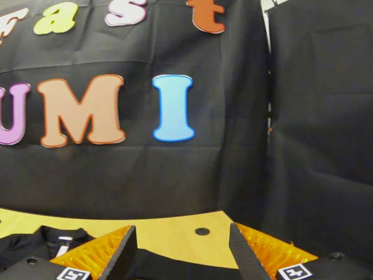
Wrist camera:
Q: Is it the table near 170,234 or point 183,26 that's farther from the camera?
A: Point 183,26 sits farther back.
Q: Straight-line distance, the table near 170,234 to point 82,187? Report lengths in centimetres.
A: Roughly 39.5 cm.
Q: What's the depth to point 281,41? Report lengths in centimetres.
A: About 80.1 cm from the camera.
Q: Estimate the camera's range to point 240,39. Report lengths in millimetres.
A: Roughly 817 mm from the viewpoint.
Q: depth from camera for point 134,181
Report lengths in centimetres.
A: Roughly 72.7 cm.
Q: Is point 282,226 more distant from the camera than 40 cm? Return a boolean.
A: True
